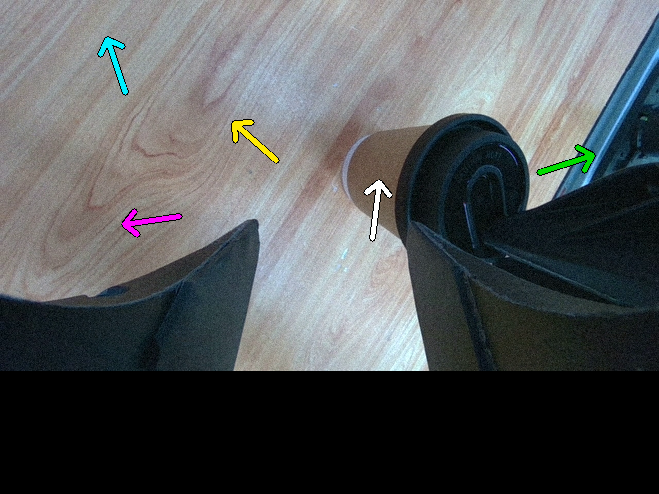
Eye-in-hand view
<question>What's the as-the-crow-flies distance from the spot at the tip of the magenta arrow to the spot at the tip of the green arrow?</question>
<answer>roughly 489 mm</answer>
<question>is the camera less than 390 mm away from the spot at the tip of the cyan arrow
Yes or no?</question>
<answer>yes</answer>
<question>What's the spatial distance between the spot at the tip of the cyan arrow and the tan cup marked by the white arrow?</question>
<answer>roughly 162 mm</answer>
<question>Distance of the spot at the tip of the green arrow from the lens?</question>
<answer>roughly 404 mm</answer>
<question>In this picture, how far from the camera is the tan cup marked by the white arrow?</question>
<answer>roughly 191 mm</answer>
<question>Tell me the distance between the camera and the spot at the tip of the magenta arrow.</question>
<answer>roughly 192 mm</answer>
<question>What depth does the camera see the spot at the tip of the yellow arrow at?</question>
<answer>roughly 209 mm</answer>
